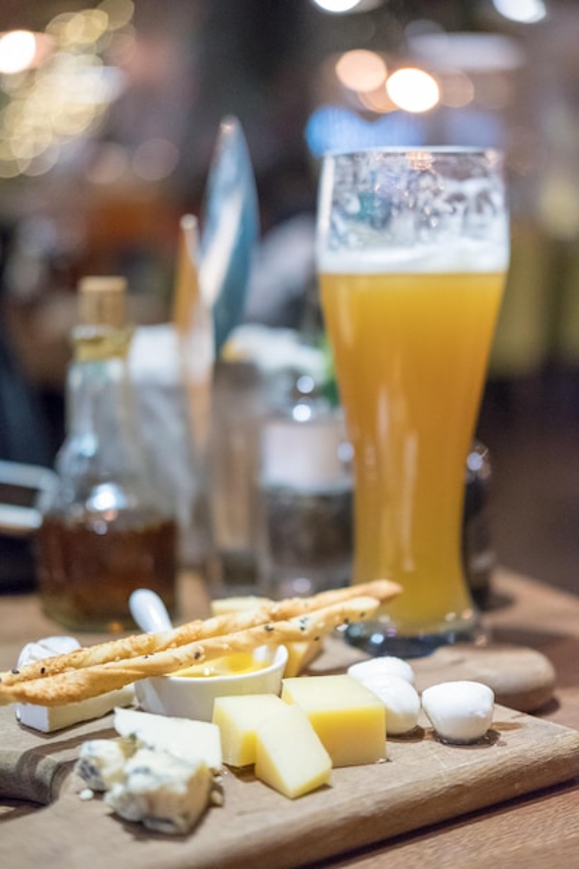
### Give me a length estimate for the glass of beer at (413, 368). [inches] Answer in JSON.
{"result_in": 9.3}

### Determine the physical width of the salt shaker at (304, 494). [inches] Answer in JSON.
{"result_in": 1.9}

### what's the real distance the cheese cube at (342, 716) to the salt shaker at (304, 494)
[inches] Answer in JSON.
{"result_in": 10.4}

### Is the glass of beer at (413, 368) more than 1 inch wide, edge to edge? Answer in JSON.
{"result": true}

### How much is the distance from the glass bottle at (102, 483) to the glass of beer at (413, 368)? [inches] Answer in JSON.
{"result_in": 6.8}

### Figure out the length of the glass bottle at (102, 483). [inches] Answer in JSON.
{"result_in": 6.9}

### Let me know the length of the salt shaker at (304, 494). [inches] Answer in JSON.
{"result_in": 4.5}

